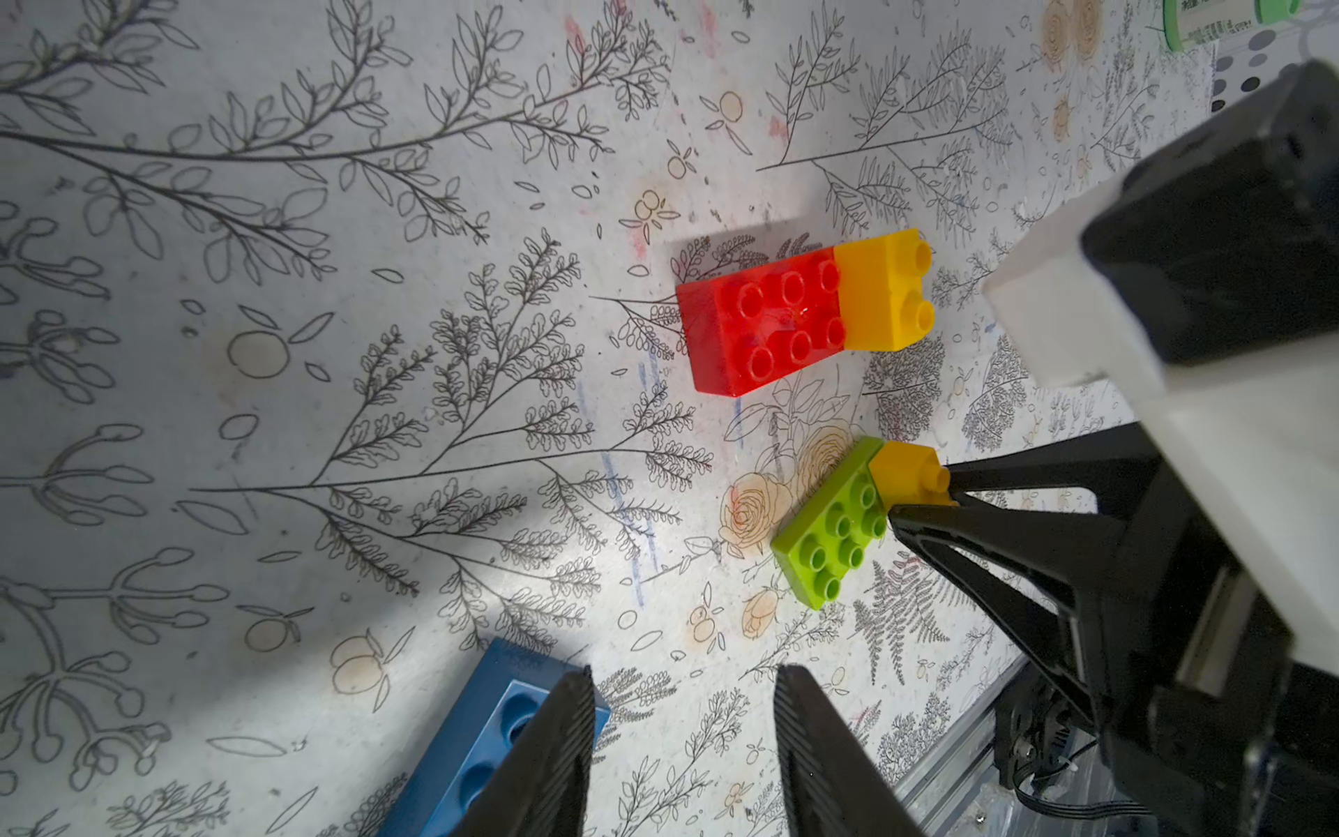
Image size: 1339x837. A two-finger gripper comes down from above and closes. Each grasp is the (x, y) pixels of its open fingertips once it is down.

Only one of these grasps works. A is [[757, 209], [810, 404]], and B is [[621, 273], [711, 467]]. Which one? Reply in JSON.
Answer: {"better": "A", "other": "slips"}

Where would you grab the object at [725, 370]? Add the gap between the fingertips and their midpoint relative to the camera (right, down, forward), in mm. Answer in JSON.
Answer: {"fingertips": [[773, 218], [799, 400]], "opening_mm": 54, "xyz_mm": [34, -32, 150]}

